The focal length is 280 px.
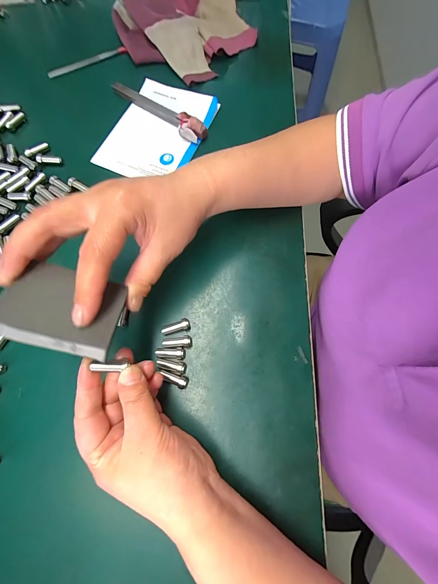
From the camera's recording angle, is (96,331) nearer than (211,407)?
Yes

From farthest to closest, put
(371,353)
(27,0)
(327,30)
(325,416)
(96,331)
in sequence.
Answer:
(327,30), (27,0), (325,416), (371,353), (96,331)

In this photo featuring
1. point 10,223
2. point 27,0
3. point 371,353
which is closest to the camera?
point 371,353

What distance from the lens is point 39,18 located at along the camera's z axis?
0.416 meters

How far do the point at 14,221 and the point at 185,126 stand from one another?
8.55 inches

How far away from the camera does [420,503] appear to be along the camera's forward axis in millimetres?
161

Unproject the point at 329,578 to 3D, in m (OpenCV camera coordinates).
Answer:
(0.079, 0.206, 0.198)

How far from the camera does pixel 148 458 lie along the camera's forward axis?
0.178m

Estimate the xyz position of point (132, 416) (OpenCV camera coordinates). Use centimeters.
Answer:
(-5.9, 8.5, 18.7)

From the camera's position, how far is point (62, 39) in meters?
0.433

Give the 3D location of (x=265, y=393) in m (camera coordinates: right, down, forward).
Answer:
(0.042, 0.093, 0.253)

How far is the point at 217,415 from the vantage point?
249 millimetres

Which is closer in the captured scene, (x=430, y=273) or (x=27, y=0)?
(x=430, y=273)

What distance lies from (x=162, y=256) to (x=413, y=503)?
0.732 feet

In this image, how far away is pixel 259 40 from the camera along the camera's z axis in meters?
0.375

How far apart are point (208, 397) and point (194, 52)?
42.3 cm

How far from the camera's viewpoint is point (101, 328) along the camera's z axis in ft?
0.587

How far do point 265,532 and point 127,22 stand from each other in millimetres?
608

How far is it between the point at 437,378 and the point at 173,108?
398mm

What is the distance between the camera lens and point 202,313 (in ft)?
0.898

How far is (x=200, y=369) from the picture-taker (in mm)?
259

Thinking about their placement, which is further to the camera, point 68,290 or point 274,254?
point 274,254

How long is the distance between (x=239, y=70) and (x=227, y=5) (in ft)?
0.350
